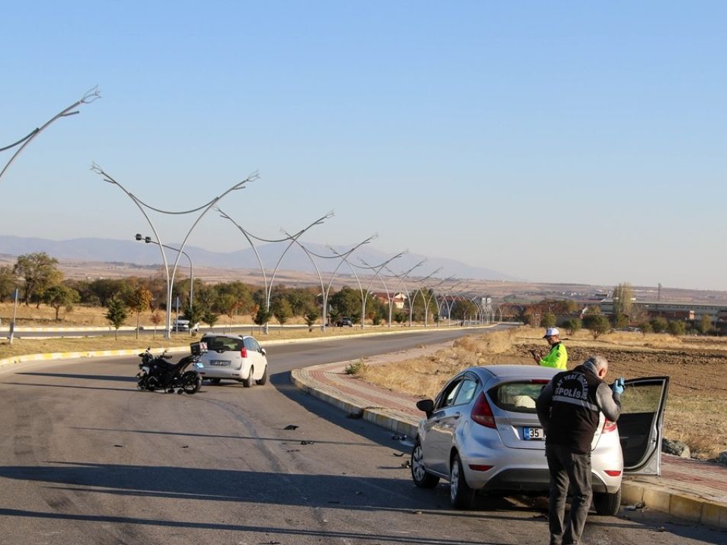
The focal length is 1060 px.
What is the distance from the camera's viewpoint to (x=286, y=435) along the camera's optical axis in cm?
1704

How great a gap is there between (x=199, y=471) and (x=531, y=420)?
4554 millimetres

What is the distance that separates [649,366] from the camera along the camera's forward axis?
203 ft

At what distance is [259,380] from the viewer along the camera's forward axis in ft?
97.6

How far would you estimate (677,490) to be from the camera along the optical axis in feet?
35.4

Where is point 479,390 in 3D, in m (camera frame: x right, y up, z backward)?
(1.14, -1.16, -10.38)

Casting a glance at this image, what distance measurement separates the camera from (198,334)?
6170 cm

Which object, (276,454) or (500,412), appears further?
(276,454)

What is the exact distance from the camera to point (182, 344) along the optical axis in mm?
51793

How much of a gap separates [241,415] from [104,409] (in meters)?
2.66

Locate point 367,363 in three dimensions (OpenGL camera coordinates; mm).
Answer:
(170, -3663, -42522)

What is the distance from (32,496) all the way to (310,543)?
3.67 m

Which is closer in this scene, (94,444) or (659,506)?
(659,506)

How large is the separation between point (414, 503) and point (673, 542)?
2748 millimetres

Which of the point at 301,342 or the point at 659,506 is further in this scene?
the point at 301,342

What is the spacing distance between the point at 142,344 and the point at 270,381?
63.3 ft

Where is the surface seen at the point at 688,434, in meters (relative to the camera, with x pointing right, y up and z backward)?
(5.76, -2.87, -18.58)

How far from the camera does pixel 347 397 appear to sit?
2420 cm

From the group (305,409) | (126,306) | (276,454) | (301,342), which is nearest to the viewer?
(276,454)

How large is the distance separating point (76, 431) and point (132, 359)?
84.8ft

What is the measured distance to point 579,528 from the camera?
8.06 m

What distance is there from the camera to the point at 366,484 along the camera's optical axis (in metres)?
11.8

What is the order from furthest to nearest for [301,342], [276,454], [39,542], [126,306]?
[301,342]
[126,306]
[276,454]
[39,542]
